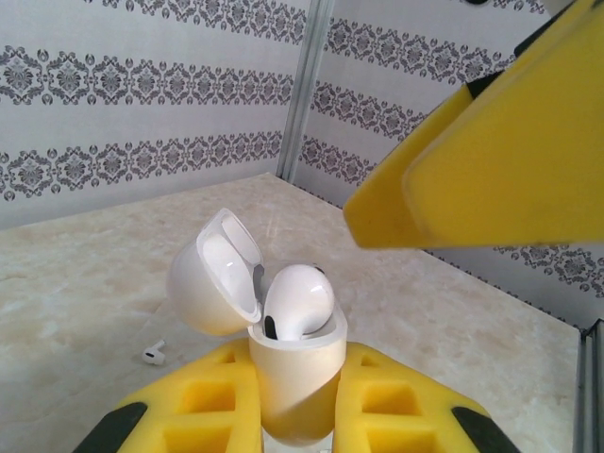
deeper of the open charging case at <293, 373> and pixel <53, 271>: pixel <53, 271>
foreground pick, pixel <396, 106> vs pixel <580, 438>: pixel <580, 438>
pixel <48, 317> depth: 0.400 m
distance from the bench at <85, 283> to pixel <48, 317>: 0.065 m
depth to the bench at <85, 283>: 0.458 m
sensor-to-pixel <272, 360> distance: 0.072 m
